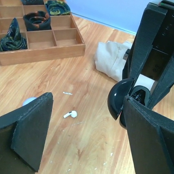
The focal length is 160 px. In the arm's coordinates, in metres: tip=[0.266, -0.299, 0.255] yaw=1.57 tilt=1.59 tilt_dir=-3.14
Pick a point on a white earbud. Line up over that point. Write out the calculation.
White earbud: pixel (70, 114)
Where the gripper would land: (76, 162)
Gap right in the picture ≈ -0.023 m
Gap up in the picture ≈ 0.104 m
Picture right, in the arm's axes = (cos(yaw), sin(yaw)) = (cos(1.57), sin(1.57)) = (0.001, 1.000)
Picture up, in the arm's axes = (-sin(yaw), cos(yaw)) = (-1.000, 0.001)
Move = gap right × picture right + gap up × picture up = -0.023 × (0.001, 1.000) + 0.104 × (-1.000, 0.001) = (-0.104, -0.023) m
Goal = tip + move = (0.266, -0.299) + (-0.104, -0.023) = (0.162, -0.322) m
Distance to move = √((-0.104)² + (-0.023)²) = 0.107 m
Lined up already (within 0.02 m)? 0.107 ≥ 0.02, so no
